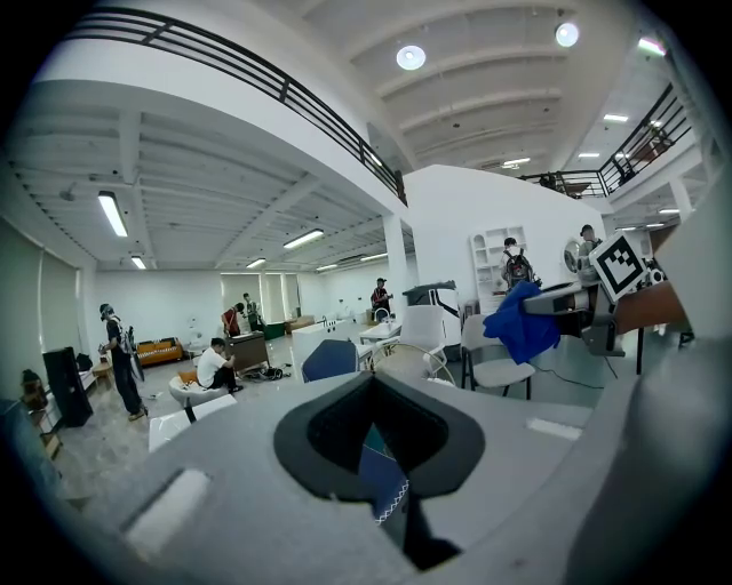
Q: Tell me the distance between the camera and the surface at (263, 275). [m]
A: 4.89m
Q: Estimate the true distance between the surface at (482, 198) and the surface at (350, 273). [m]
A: 4.41m
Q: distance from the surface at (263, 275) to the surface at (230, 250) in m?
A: 1.55m
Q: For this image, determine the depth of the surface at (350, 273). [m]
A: 5.93m
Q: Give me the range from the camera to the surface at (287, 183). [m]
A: 1.90m
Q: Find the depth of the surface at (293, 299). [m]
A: 5.29m
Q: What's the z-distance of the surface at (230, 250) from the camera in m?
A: 3.43m
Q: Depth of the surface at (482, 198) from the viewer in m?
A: 2.76m
